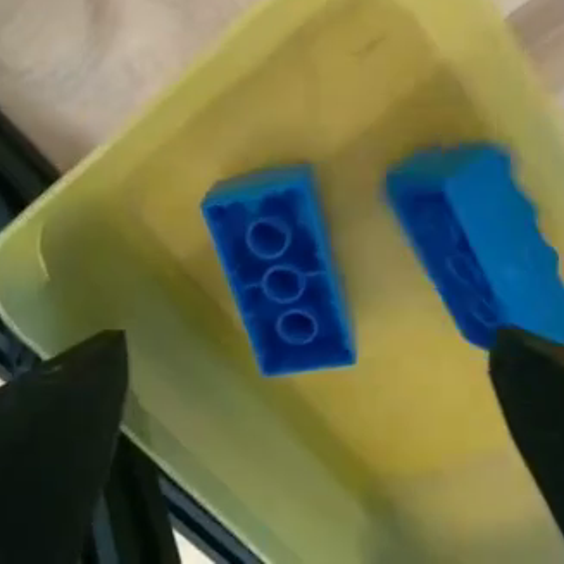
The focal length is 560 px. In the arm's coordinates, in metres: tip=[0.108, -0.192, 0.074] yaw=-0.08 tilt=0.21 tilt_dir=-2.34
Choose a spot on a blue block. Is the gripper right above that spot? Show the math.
Blue block: at (261, 211)
Spot straight below the gripper: (316, 229)
Offset right in the image ≈ -0.016 m
Offset up in the image ≈ 0.006 m
Image right, in the arm's axes = (cos(yaw), sin(yaw)) = (cos(-0.08), sin(-0.08)) = (0.997, -0.080)
Image up, in the arm's axes = (-sin(yaw), cos(yaw)) = (0.080, 0.997)
Move = offset right × image right + offset up × image up = -0.016 × (0.997, -0.080) + 0.006 × (0.080, 0.997) = (-0.015, 0.007) m
Goal = tip + move = (0.108, -0.192) + (-0.015, 0.007) = (0.093, -0.185) m
Distance to move = √((-0.015)² + 0.007²) = 0.017 m
Lined up (within 0.02 m)? 0.017 < 0.02, so yes
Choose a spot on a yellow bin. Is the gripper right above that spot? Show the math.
Yellow bin: at (354, 466)
Spot straight below the gripper: (316, 229)
Offset right in the image ≈ 0.021 m
Offset up in the image ≈ -0.126 m
Image right, in the arm's axes = (cos(yaw), sin(yaw)) = (cos(-0.08), sin(-0.08)) = (0.997, -0.080)
Image up, in the arm's axes = (-sin(yaw), cos(yaw)) = (0.080, 0.997)
Move = offset right × image right + offset up × image up = 0.021 × (0.997, -0.080) + (-0.126) × (0.080, 0.997) = (0.011, -0.127) m
Goal = tip + move = (0.108, -0.192) + (0.011, -0.127) = (0.119, -0.319) m
Distance to move = √(0.011² + (-0.127)²) = 0.127 m
Lined up (within 0.02 m)? 0.127 ≥ 0.02, so no
